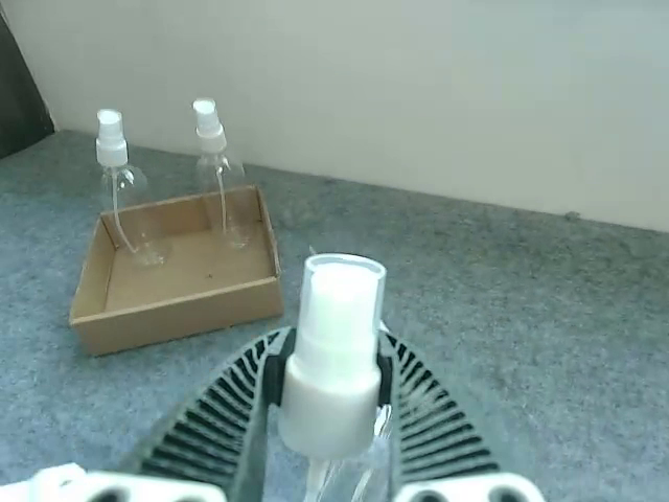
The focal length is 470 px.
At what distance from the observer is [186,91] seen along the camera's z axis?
0.563m

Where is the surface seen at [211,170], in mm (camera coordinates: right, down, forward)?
(-117, -70, 407)

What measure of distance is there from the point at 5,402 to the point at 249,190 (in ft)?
0.836

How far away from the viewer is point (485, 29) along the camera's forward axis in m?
0.395

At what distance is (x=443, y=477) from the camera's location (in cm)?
8.0

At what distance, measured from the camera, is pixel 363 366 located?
0.367ft

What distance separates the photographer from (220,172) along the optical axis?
410 mm

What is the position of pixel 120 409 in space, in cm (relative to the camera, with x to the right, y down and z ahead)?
(-15.6, 10.9, 32.6)

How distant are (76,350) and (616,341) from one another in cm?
40.9

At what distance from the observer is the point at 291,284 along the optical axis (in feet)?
1.357

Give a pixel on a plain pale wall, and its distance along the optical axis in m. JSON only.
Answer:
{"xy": [470, 95], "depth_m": 0.434}

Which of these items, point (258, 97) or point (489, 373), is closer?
point (489, 373)

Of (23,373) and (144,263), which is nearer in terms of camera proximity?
(23,373)

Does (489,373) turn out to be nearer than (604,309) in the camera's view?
Yes

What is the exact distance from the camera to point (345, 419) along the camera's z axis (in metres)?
0.112

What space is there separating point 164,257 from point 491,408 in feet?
1.044

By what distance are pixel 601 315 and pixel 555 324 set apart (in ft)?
0.127

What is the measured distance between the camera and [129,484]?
0.227ft
